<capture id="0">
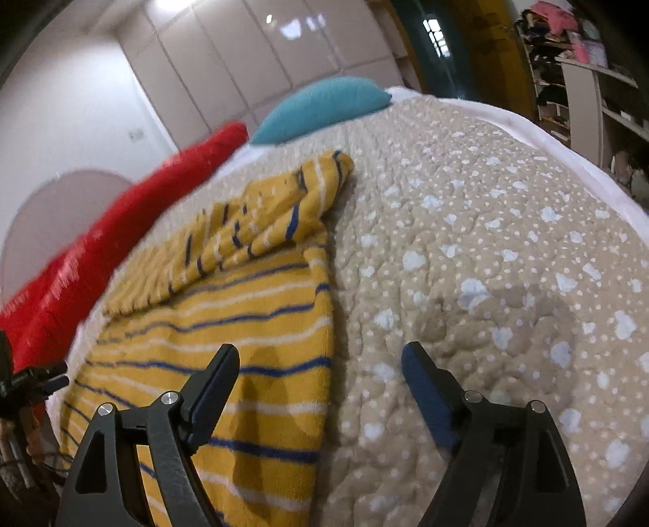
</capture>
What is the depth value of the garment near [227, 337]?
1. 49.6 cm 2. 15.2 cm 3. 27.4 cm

2.

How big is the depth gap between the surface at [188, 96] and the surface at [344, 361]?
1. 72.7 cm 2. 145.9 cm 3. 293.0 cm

2.

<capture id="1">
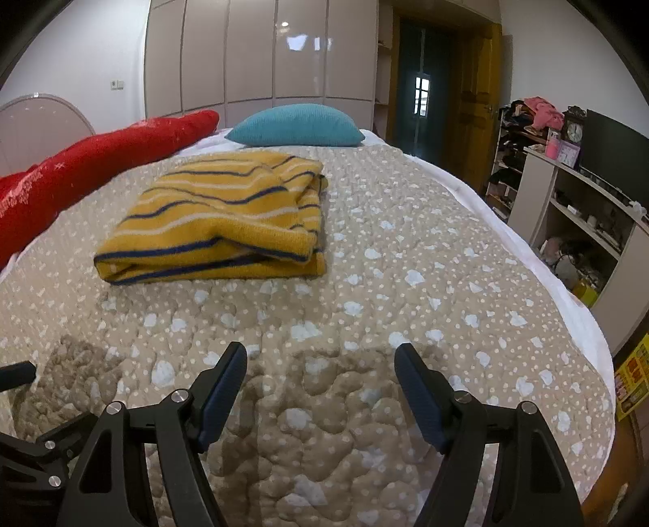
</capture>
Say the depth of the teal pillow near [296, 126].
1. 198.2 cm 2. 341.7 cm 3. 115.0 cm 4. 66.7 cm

4.

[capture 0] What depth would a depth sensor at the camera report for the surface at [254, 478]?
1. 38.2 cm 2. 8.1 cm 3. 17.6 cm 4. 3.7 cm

2.

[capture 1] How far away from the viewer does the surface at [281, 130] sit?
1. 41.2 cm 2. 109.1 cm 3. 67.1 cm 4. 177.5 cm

3.

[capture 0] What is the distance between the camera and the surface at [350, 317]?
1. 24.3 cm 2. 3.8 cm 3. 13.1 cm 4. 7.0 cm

3.

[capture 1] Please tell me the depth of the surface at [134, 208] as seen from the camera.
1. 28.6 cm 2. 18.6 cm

2.

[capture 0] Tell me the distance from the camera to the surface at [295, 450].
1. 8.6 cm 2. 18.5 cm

1.

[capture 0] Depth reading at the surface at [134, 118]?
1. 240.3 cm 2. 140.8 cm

2.

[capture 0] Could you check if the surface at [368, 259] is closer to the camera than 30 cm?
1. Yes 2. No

1.

